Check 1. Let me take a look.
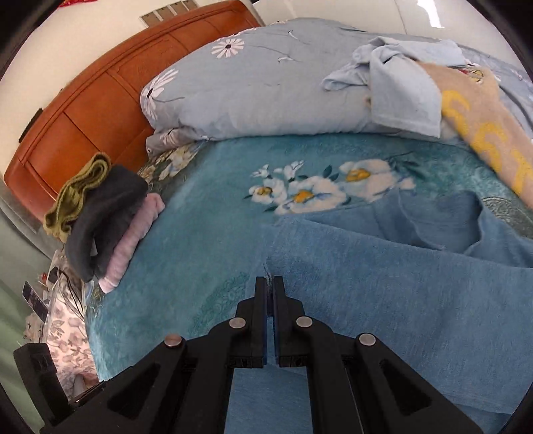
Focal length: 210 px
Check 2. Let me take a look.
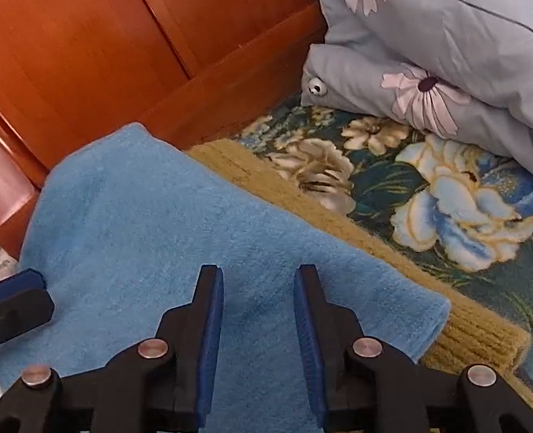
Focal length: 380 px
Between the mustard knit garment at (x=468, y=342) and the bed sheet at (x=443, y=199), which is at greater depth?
It's the bed sheet.
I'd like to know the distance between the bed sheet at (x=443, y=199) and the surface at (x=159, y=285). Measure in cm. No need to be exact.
Somewhere around 34 cm.
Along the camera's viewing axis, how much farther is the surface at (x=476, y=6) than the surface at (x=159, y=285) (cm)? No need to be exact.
About 18 cm.
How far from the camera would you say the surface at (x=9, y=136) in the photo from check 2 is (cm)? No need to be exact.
About 45 cm from the camera.
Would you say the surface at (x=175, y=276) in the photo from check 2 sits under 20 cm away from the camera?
Yes
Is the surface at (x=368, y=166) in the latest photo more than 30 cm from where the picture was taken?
Yes
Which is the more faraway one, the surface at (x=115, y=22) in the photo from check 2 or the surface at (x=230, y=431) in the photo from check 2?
The surface at (x=115, y=22) in the photo from check 2 is deeper.
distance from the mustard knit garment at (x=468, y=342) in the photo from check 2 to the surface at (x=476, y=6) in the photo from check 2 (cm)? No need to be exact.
My estimate is 38 cm.
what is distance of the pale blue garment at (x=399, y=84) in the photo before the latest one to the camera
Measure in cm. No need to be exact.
The depth is 13 cm.
